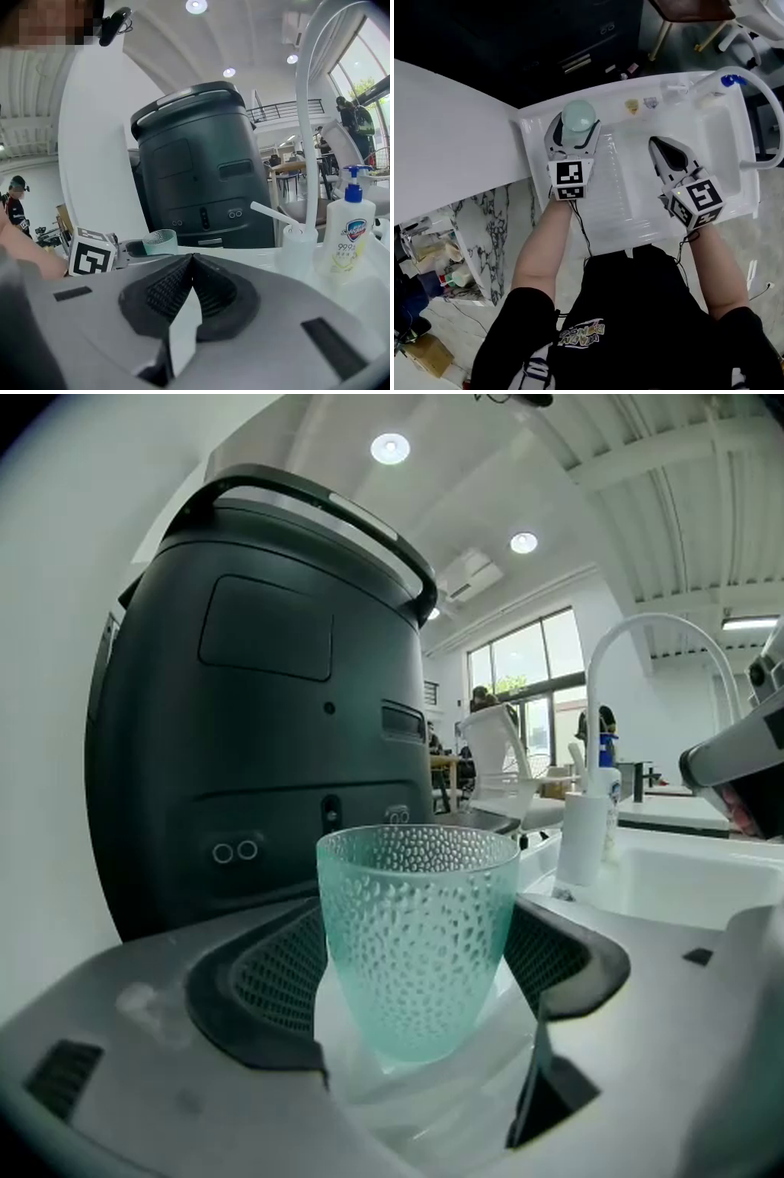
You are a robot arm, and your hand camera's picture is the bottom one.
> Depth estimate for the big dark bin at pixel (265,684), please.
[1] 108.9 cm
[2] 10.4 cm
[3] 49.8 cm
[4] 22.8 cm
4
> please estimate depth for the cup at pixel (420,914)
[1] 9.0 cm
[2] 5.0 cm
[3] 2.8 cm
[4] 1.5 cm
2
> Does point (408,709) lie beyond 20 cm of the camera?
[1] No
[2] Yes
2
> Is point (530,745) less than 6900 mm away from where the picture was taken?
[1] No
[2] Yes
2
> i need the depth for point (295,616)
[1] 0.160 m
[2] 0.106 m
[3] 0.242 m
3
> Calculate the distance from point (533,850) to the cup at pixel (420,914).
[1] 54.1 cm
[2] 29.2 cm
2
